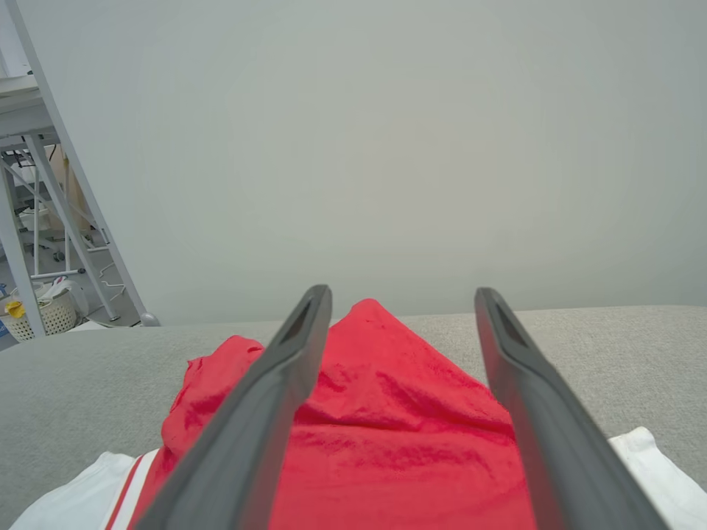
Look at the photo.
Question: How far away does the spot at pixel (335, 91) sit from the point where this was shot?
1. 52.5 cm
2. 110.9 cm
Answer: 1

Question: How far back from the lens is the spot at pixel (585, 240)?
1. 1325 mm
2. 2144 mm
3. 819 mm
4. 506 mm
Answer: 4

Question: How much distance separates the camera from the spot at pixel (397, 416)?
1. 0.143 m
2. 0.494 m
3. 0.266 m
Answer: 3

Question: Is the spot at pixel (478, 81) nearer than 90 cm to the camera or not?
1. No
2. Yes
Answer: 2

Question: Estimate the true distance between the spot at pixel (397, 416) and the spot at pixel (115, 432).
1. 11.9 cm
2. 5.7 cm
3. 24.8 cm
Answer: 3

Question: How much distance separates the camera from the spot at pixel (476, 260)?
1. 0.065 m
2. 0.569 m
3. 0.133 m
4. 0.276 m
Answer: 2

